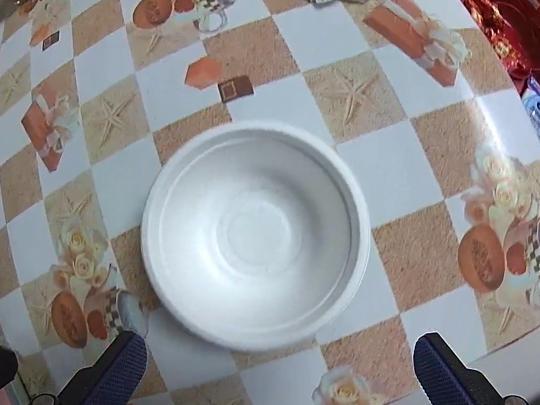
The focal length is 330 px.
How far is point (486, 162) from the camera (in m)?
0.20
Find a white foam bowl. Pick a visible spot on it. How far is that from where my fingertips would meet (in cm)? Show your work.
Where the fingertips would meet: at (278, 328), depth ≈ 12.9 cm
White foam bowl: at (257, 221), depth ≈ 21.6 cm
Forward = object depth - fingertip depth = 21.6 - 12.9 = 8.7 cm
Right of the fingertips ≈ -1.4 cm
Down from the fingertips ≈ -4.8 cm
Straight-line distance = √(forward² + right² + down²) = √(8.7² + (-1.4)² + (-4.8)²) = 10.0 cm
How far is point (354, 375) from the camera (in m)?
0.22
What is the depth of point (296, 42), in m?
0.22
